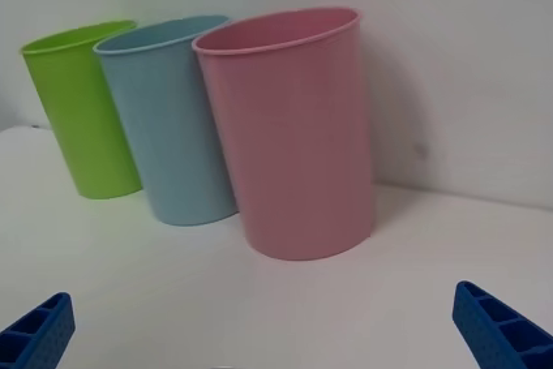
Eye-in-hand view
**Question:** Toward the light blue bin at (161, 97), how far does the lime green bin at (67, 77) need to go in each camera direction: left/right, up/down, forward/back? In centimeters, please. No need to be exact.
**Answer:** right 14, down 4, back 10

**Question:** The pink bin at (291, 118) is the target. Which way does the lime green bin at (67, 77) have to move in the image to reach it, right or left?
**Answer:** right

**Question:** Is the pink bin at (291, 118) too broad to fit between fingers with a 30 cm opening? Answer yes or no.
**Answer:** No.

